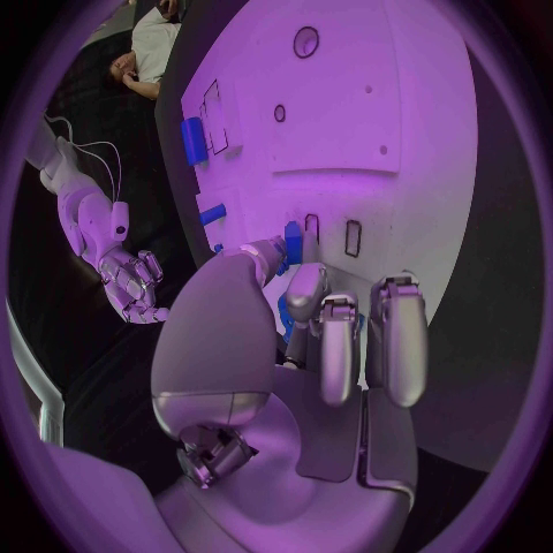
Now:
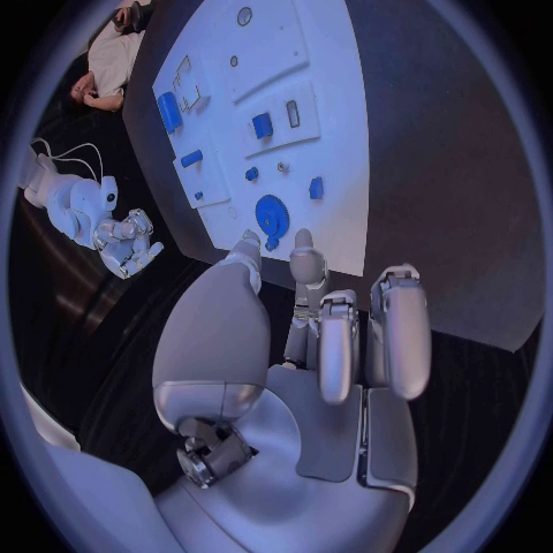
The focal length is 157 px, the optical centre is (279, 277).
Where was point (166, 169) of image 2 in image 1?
[189, 198]
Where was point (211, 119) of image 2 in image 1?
[241, 175]
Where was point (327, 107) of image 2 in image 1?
[401, 248]
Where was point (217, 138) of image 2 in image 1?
[246, 201]
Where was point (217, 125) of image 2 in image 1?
[247, 186]
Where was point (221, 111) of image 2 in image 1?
[255, 172]
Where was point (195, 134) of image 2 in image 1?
[221, 181]
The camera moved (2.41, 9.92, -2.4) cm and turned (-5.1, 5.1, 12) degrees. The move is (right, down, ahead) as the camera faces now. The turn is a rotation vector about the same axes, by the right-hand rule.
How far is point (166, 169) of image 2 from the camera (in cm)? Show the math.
In image 1: (189, 198)
Lens distortion: too large to triangulate
Depth ≈ 33.9 cm
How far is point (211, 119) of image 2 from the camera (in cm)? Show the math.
In image 1: (241, 175)
Lens distortion: too large to triangulate
Depth ≈ 19.0 cm
